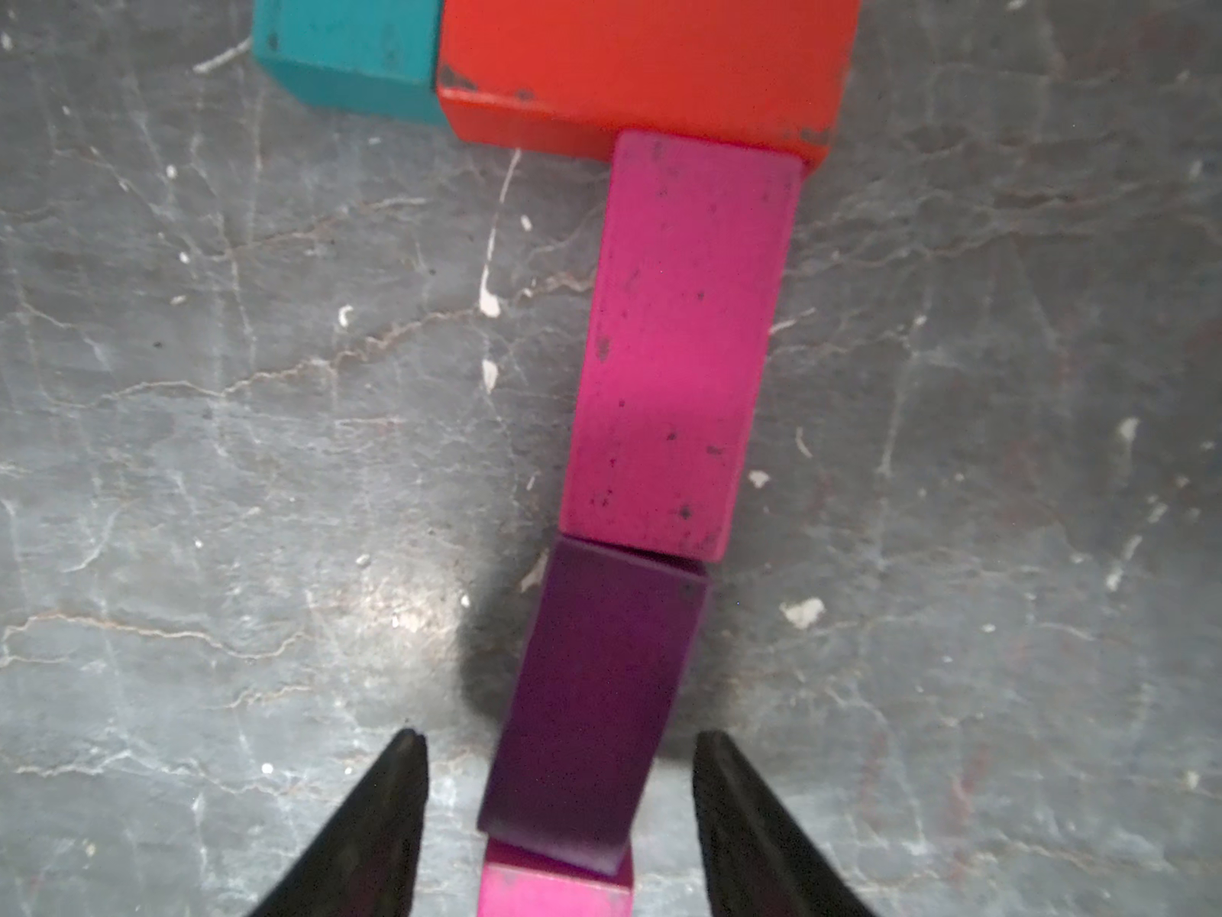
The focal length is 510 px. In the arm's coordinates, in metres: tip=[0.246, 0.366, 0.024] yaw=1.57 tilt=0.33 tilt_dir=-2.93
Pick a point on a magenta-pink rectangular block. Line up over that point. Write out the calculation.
Magenta-pink rectangular block: at (530, 886)
Going straight down, the gripper lands at: (570, 752)
Gap right in the image ≈ -0.007 m
Gap up in the image ≈ -0.027 m
Image right, in the arm's axes = (cos(yaw), sin(yaw)) = (cos(1.57), sin(1.57)) = (0.001, 1.000)
Image up, in the arm's axes = (-sin(yaw), cos(yaw)) = (-1.000, 0.001)
Move = gap right · image right + gap up · image up = -0.007 · (0.001, 1.000) + (-0.027) · (-1.000, 0.001) = (0.027, -0.007) m
Target = tip + move = (0.246, 0.366) + (0.027, -0.007) = (0.273, 0.359) m
Length of the move = √(0.027² + (-0.007)²) = 0.028 m
Lined up to begin with (within 0.02 m)? 0.028 ≥ 0.02, so no
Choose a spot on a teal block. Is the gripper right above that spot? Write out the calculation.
Teal block: at (347, 52)
Going straight down, the gripper lands at: (570, 752)
Gap right in the image ≈ -0.034 m
Gap up in the image ≈ 0.109 m
Image right, in the arm's axes = (cos(yaw), sin(yaw)) = (cos(1.57), sin(1.57)) = (0.001, 1.000)
Image up, in the arm's axes = (-sin(yaw), cos(yaw)) = (-1.000, 0.001)
Move = gap right · image right + gap up · image up = -0.034 · (0.001, 1.000) + 0.109 · (-1.000, 0.001) = (-0.109, -0.034) m
Target = tip + move = (0.246, 0.366) + (-0.109, -0.034) = (0.137, 0.332) m
Length of the move = √((-0.109)² + (-0.034)²) = 0.114 m
Lined up (within 0.02 m)? 0.114 ≥ 0.02, so no
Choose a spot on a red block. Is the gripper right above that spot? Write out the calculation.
Red block: at (556, 74)
Going straight down, the gripper lands at: (570, 752)
Gap right in the image ≈ -0.002 m
Gap up in the image ≈ 0.105 m
Image right, in the arm's axes = (cos(yaw), sin(yaw)) = (cos(1.57), sin(1.57)) = (0.001, 1.000)
Image up, in the arm's axes = (-sin(yaw), cos(yaw)) = (-1.000, 0.001)
Move = gap right · image right + gap up · image up = -0.002 · (0.001, 1.000) + 0.105 · (-1.000, 0.001) = (-0.105, -0.002) m
Target = tip + move = (0.246, 0.366) + (-0.105, -0.002) = (0.141, 0.364) m
Length of the move = √((-0.105)² + (-0.002)²) = 0.105 m
Lined up (within 0.02 m)? 0.105 ≥ 0.02, so no
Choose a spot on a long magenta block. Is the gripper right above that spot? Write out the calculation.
Long magenta block: at (703, 202)
Going straight down, the gripper lands at: (570, 752)
Gap right in the image ≈ 0.020 m
Gap up in the image ≈ 0.089 m
Image right, in the arm's axes = (cos(yaw), sin(yaw)) = (cos(1.57), sin(1.57)) = (0.001, 1.000)
Image up, in the arm's axes = (-sin(yaw), cos(yaw)) = (-1.000, 0.001)
Move = gap right · image right + gap up · image up = 0.020 · (0.001, 1.000) + 0.089 · (-1.000, 0.001) = (-0.089, 0.020) m
Target = tip + move = (0.246, 0.366) + (-0.089, 0.020) = (0.157, 0.386) m
Length of the move = √((-0.089)² + 0.020²) = 0.091 m
Lined up (within 0.02 m)? 0.091 ≥ 0.02, so no
